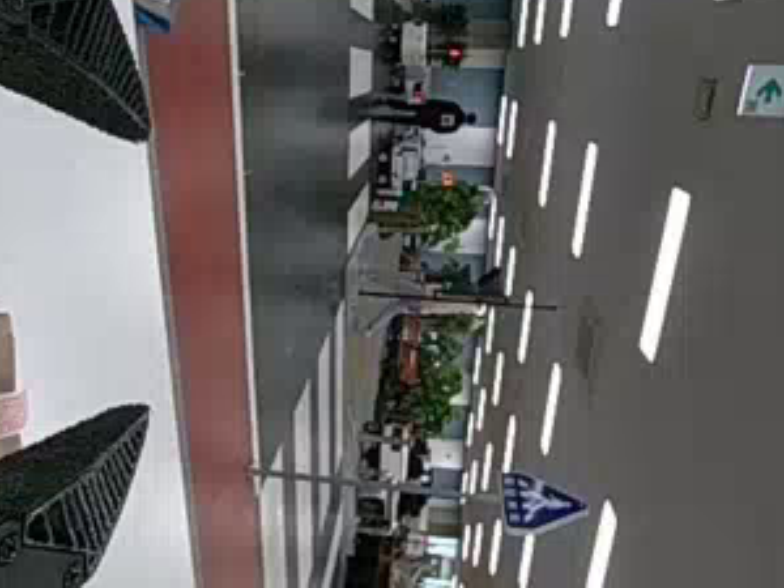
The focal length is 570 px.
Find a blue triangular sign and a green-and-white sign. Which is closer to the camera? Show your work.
Blue triangular sign: pixel (539, 503), depth ≈ 319.9 cm
Green-and-white sign: pixel (769, 90), depth ≈ 255.2 cm
Comparison: 255.2 < 319.9
Closer to the camera: green-and-white sign
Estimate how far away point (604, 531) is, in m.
4.799
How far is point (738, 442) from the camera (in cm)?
294.5
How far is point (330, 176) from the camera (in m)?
5.562
